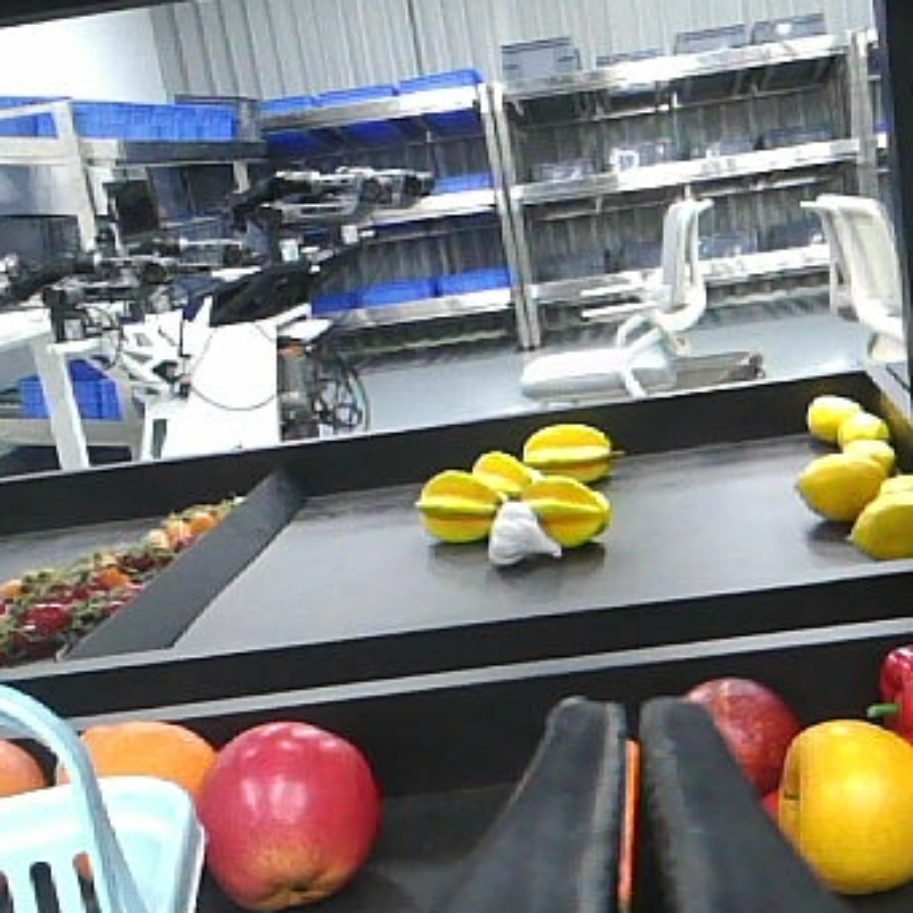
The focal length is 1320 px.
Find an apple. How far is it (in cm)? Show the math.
Pixel: (291, 806)
Opposite edges: (266, 723), (310, 900)
Apparent span = sqrt((310 - 266)**2 + (900 - 723)**2) = 182 px
Actual span ~ 9.6 cm
Distance = focal length * actual span / apparent span = 1320 * 9.6 / 182 = 69.6 cm
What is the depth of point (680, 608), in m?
0.908
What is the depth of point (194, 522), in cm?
145.3
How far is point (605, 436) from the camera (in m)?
1.577
